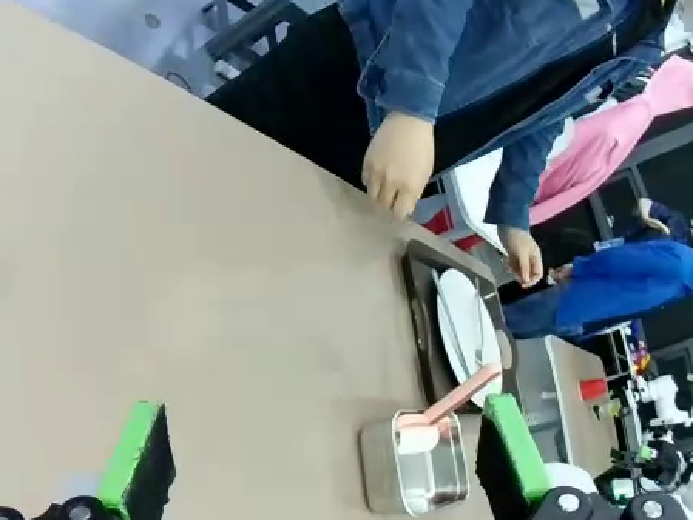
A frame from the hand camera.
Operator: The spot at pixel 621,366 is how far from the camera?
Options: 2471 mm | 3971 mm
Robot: 3971 mm
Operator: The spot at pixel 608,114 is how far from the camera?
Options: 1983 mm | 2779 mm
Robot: 1983 mm
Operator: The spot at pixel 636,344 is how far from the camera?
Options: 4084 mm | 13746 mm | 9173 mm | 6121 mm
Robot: 4084 mm
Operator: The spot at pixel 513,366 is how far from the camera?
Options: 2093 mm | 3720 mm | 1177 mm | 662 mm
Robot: 1177 mm
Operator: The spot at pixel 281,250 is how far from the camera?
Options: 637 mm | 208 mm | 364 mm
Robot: 637 mm
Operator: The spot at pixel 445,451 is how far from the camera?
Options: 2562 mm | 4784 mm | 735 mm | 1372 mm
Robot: 735 mm
